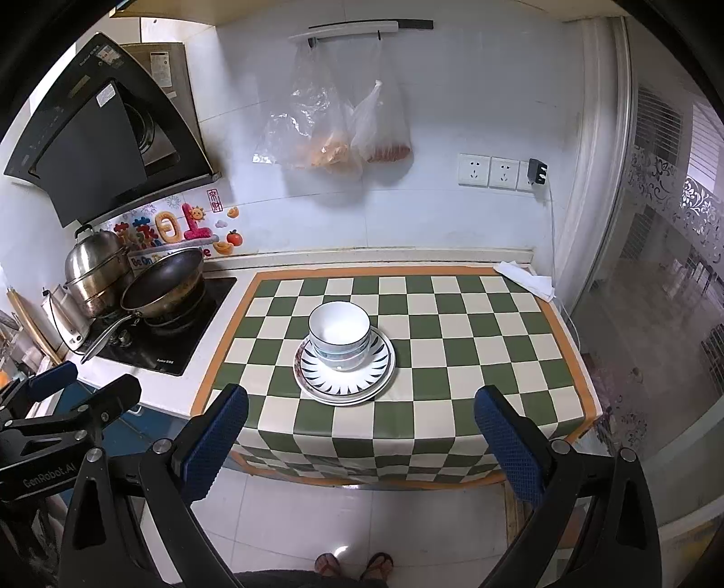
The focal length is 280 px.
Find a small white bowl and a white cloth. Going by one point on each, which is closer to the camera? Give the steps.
Small white bowl: pixel (338, 325), depth ≈ 52.8 cm
White cloth: pixel (536, 284), depth ≈ 68.2 cm
Comparison: 52.8 < 68.2
Closer: small white bowl
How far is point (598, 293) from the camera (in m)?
0.58
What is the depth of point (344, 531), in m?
0.85
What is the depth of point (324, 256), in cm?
86.1
